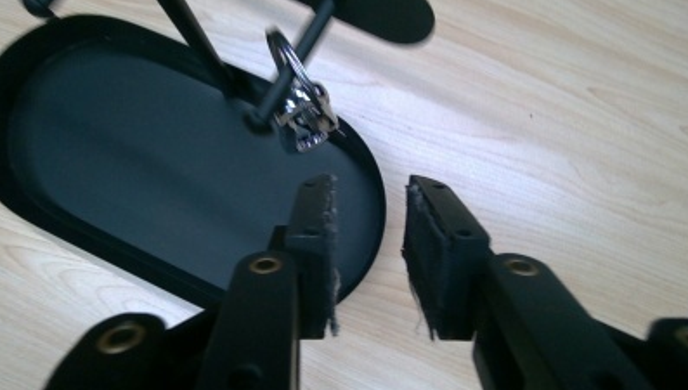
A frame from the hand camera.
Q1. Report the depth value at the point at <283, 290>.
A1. About 6.5 centimetres from the camera.

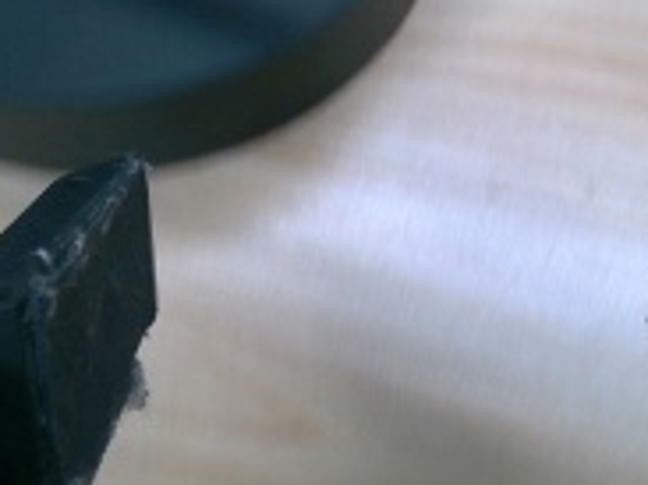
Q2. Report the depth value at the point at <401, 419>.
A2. About 14.0 centimetres from the camera.

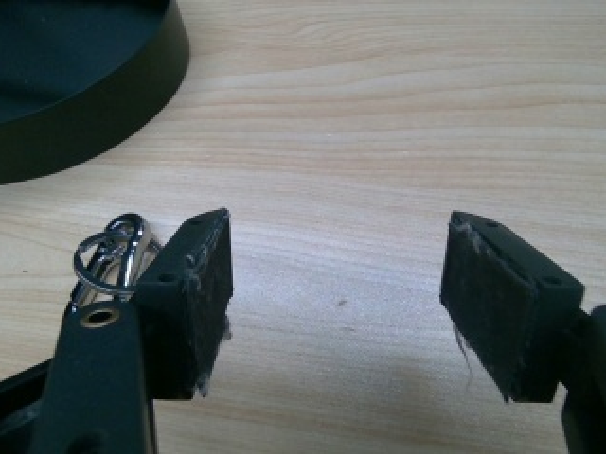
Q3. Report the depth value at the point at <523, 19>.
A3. About 21.6 centimetres from the camera.

